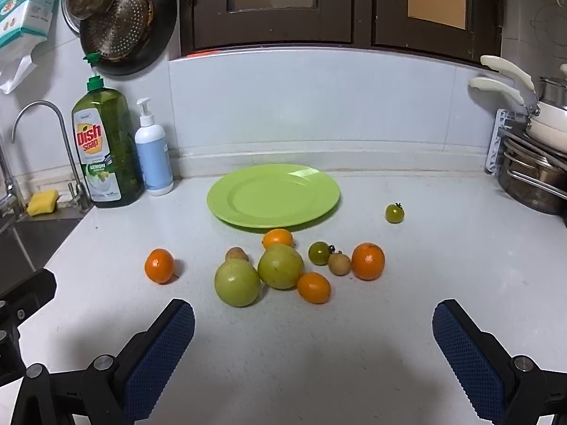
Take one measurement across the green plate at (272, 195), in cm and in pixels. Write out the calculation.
True size ≈ 21.7 cm
Edges: (207, 202), (339, 189)
Apparent size = √((339 − 207)² + (202 − 189)²) = 133 px
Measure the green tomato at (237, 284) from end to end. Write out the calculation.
True size ≈ 5.0 cm
Edges: (237, 258), (237, 307)
Apparent size = 307 − 258 = 49 px
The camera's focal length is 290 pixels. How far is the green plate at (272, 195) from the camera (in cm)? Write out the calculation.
Depth = focal length × true size / apparent size = 290 × 21.7 / 133 = 47.3 cm
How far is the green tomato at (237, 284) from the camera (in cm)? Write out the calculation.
Depth = focal length × true size / apparent size = 290 × 5.0 / 49 = 29.6 cm
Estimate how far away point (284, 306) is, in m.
0.293
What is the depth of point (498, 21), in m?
0.491
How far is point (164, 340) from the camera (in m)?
0.081
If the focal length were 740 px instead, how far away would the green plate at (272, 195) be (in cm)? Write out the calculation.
Depth = focal length × true size / apparent size = 740 × 21.7 / 133 = 120.7 cm
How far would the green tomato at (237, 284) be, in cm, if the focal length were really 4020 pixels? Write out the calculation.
Depth = focal length × true size / apparent size = 4020 × 5.0 / 49 = 410.2 cm
